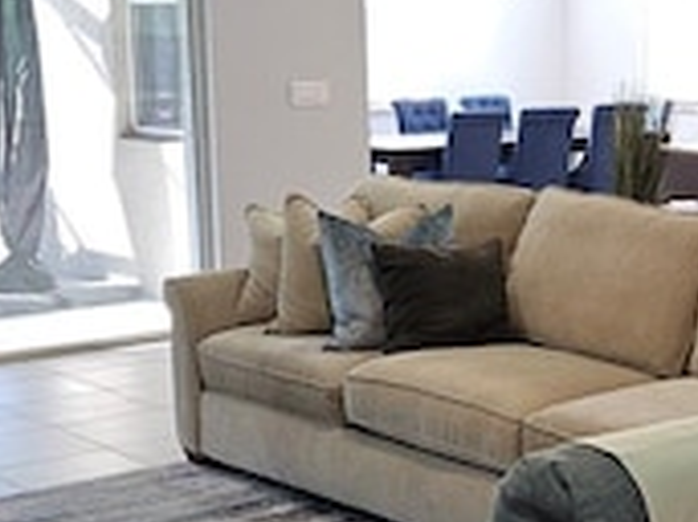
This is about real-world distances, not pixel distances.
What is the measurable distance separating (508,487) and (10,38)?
5.87 m

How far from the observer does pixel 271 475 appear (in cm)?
505

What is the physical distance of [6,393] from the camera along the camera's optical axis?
6729mm

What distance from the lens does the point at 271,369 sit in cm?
492

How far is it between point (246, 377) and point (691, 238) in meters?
1.46

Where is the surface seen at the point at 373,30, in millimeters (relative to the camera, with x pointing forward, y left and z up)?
(11359, -187, 1584)

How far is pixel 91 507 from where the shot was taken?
16.5ft

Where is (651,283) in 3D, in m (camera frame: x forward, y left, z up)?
(4.40, -0.83, -0.06)

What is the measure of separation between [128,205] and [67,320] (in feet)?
1.96

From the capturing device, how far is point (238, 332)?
17.2ft

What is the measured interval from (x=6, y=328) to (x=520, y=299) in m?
3.42

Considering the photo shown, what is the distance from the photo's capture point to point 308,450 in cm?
481

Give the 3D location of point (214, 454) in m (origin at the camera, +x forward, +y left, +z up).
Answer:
(5.32, 0.42, -0.62)

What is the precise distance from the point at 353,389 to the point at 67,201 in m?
3.44

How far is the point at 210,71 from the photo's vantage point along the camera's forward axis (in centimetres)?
769

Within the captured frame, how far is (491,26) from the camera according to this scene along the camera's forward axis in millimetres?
11902

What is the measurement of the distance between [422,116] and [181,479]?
570cm

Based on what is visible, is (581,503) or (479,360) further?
(479,360)

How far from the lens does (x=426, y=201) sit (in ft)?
17.2
